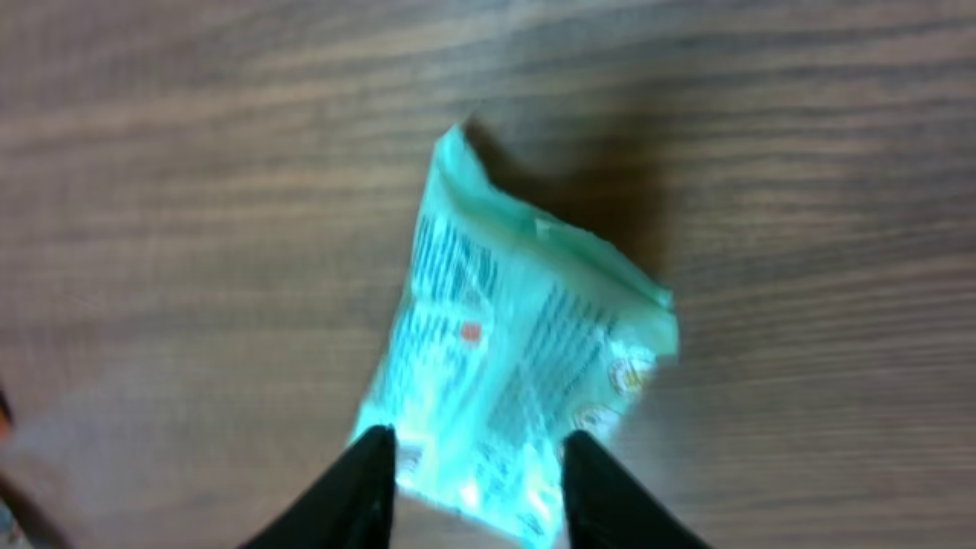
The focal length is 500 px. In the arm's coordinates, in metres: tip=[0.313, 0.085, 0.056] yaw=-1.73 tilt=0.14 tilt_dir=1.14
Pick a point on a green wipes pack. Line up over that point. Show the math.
Green wipes pack: at (534, 333)
Going straight down, the gripper lands at: (501, 361)
Gap right in the image ~ 0.008 m
Gap up in the image ~ 0.009 m
Image right, in the arm's axes = (cos(yaw), sin(yaw)) = (cos(-1.73), sin(-1.73)) = (-0.159, -0.987)
Image up, in the arm's axes = (-sin(yaw), cos(yaw)) = (0.987, -0.159)
Move = gap right * image right + gap up * image up = 0.008 * (-0.159, -0.987) + 0.009 * (0.987, -0.159) = (0.008, -0.009) m
Target = tip + move = (0.313, 0.085) + (0.008, -0.009) = (0.321, 0.076) m
Length of the move = sqrt(0.008**2 + (-0.009)**2) = 0.012 m
Lined up before the move (within 0.02 m)? 0.012 < 0.02, so yes
